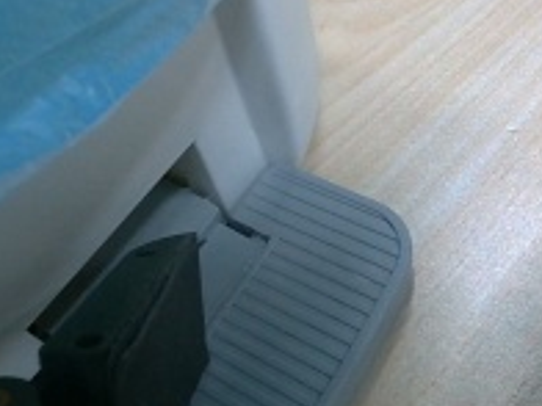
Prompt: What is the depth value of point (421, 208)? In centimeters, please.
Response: 12.8

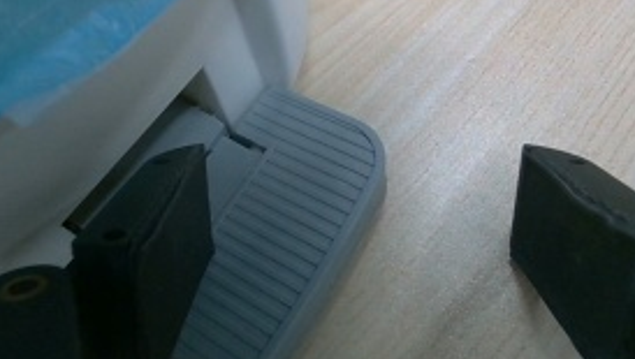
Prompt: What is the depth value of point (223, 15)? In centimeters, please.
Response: 10.4

